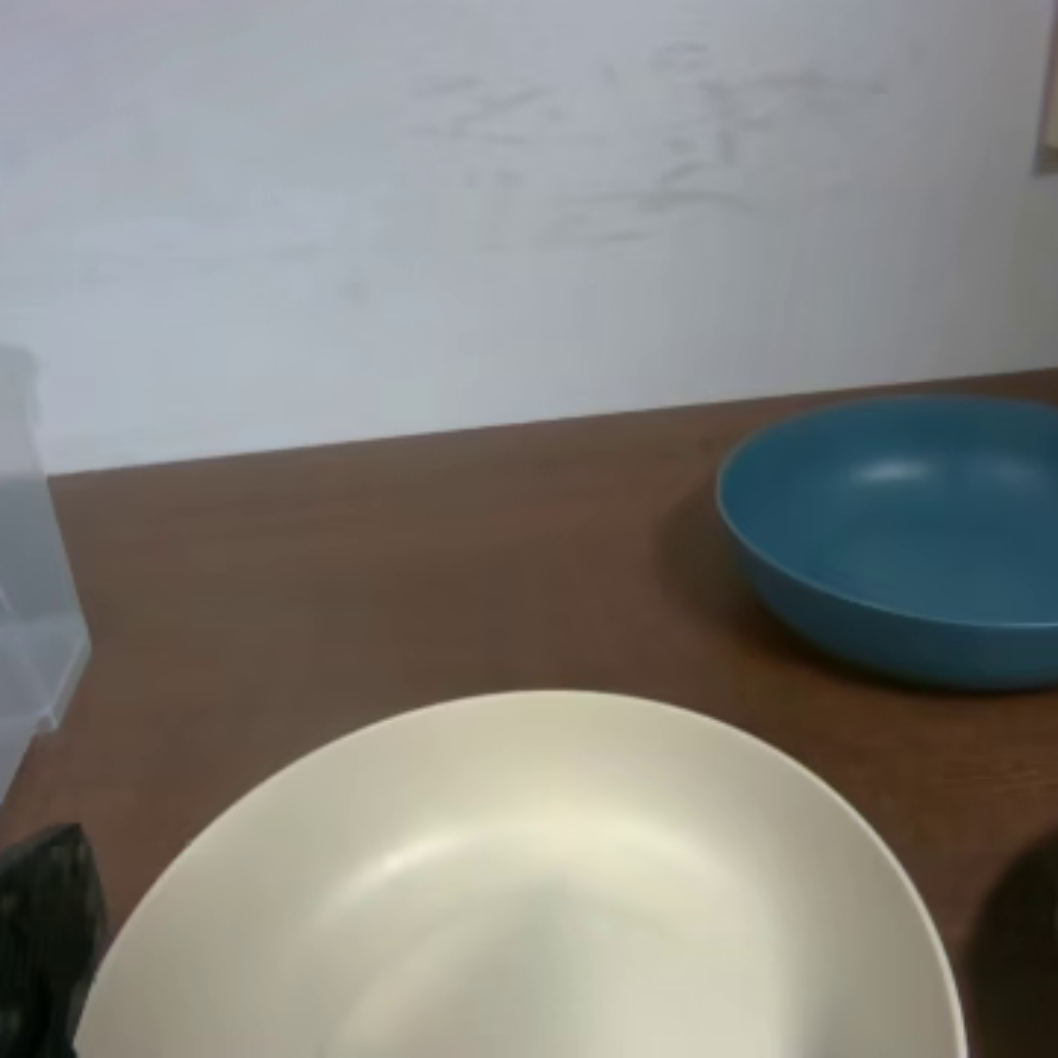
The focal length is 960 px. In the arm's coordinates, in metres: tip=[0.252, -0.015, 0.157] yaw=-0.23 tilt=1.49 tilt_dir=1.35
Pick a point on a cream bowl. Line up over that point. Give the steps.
Cream bowl: pixel (506, 880)
Going straight down, the gripper lands: below the picture
Offset right in the picture: about -0.030 m
Offset up in the picture: about 0.139 m
Picture right, in the arm's axes = (cos(yaw), sin(yaw)) = (cos(-0.23), sin(-0.23)) = (0.974, -0.228)
Picture up, in the arm's axes = (-sin(yaw), cos(yaw)) = (0.228, 0.974)
Move = offset right * picture right + offset up * picture up = -0.030 * (0.974, -0.228) + 0.139 * (0.228, 0.974) = (0.002, 0.142) m
Goal = tip + move = (0.252, -0.015) + (0.002, 0.142) = (0.254, 0.127) m
Distance to move = sqrt(0.002^2 + 0.142^2) = 0.142 m
Lined up before the move (within 0.02 m)? 0.142 >= 0.02, so no
